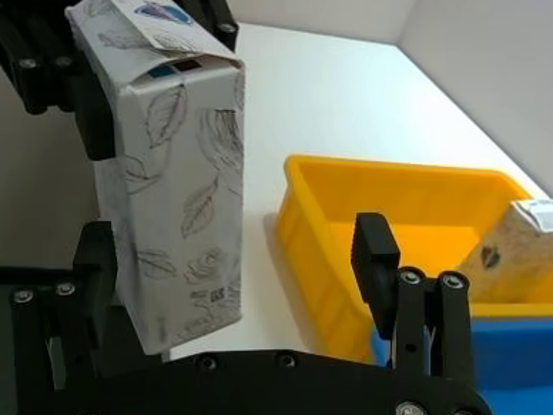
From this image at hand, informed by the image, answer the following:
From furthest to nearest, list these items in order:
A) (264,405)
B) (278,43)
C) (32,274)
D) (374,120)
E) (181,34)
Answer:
(32,274) → (278,43) → (374,120) → (181,34) → (264,405)

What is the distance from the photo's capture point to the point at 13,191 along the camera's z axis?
1.056 meters

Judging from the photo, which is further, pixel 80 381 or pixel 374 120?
pixel 374 120

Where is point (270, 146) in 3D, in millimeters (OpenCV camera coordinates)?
(-8, -70, 638)

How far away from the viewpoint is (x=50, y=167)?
103.8 cm

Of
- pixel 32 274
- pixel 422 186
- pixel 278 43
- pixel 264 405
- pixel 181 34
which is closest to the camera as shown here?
pixel 264 405

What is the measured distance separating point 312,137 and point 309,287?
0.870 feet

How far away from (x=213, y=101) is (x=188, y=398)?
7.0cm

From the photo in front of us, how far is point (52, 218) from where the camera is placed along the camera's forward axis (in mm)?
1123

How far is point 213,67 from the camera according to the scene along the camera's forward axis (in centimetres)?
13.6

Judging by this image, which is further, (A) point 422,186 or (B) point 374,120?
(B) point 374,120

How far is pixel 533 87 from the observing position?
0.757m

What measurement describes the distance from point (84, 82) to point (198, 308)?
0.079 meters

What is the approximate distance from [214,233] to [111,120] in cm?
4.5

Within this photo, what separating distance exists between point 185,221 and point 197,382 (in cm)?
5.3

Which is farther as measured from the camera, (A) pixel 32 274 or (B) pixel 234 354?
(A) pixel 32 274

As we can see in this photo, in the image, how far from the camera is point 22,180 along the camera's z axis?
3.419 feet

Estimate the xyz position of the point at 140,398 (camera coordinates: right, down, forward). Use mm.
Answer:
(-27, 38, 112)

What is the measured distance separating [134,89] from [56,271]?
47.00 inches

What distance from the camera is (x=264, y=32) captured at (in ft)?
2.982

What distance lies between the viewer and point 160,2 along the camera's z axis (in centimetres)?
15.9

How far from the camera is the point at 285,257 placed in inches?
19.82

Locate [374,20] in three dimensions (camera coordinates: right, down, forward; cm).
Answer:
(17.0, -32.9, 98.7)
